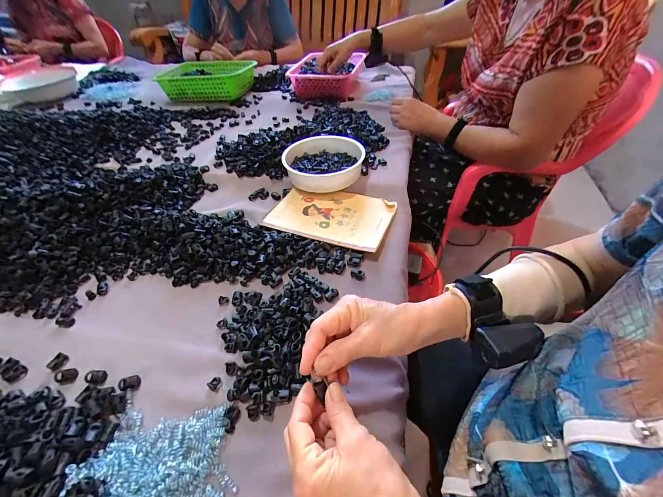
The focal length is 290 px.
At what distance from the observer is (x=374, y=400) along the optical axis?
31.0cm

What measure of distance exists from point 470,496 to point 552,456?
0.11 m

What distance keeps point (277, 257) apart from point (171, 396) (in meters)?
0.22

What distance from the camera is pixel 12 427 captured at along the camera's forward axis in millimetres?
290

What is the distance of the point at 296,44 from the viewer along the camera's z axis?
1.45m

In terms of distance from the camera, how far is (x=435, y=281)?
68.2 cm

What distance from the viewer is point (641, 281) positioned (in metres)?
0.20

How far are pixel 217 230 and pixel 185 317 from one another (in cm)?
14.7

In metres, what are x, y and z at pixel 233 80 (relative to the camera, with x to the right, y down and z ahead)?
(-0.307, -0.524, 0.918)

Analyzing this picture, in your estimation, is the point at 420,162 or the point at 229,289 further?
the point at 420,162

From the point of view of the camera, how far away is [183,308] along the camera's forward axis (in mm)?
420

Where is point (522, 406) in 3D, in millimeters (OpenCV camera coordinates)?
(177, 146, 272)

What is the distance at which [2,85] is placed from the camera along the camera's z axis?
39.93 inches

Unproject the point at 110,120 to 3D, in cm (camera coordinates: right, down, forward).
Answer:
(-57.4, -33.3, 76.4)

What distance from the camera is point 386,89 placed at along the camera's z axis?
3.345 feet

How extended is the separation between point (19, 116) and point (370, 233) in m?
0.85

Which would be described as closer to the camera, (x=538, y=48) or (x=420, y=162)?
(x=538, y=48)

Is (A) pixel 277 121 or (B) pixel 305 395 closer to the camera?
(B) pixel 305 395

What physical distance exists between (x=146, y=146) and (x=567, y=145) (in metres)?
1.01

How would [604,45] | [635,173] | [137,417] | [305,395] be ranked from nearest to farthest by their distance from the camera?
[305,395], [137,417], [604,45], [635,173]

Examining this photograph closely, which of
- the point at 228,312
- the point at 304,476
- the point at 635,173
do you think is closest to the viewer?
the point at 304,476

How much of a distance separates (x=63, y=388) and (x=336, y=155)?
1.860ft

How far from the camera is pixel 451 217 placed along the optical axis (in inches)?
32.12
